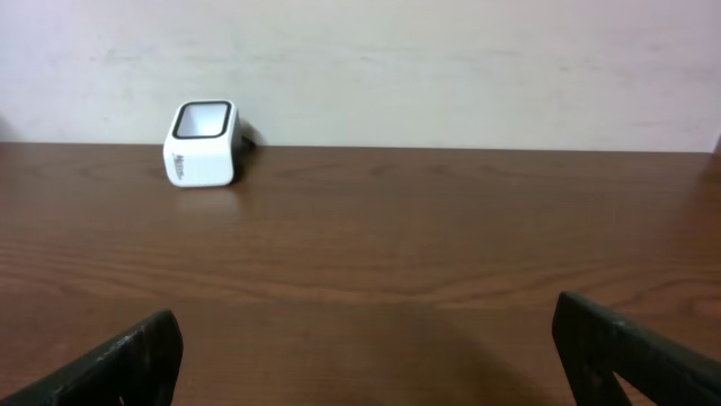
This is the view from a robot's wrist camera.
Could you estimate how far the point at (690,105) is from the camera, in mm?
~544 mm
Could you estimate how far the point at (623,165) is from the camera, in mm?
~554 mm
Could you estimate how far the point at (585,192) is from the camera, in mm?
~486 mm
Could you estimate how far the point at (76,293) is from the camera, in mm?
~326 mm
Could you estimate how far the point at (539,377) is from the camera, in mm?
~259 mm
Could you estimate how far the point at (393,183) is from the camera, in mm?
~503 mm
